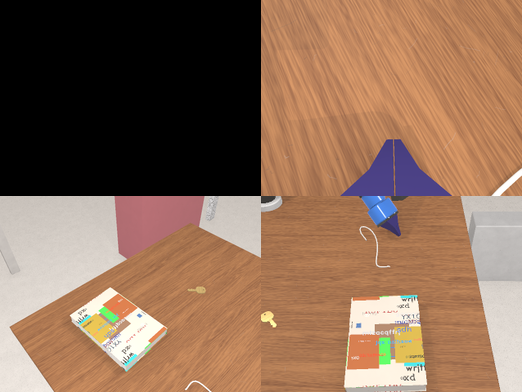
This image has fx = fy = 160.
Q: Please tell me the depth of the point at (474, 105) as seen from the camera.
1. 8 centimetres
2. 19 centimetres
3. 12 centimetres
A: 3. 12 centimetres
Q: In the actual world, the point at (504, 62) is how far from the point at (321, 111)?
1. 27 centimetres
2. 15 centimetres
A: 2. 15 centimetres
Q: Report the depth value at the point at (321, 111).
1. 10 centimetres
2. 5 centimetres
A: 1. 10 centimetres
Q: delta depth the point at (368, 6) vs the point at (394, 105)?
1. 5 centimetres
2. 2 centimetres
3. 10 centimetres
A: 2. 2 centimetres
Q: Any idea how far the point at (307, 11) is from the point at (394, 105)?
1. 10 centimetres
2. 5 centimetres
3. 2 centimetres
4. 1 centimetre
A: 1. 10 centimetres
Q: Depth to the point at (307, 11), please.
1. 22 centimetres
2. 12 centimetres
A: 2. 12 centimetres
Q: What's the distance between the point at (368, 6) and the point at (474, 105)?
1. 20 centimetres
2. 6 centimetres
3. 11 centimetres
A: 3. 11 centimetres
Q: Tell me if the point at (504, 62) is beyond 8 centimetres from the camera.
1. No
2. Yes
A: 2. Yes
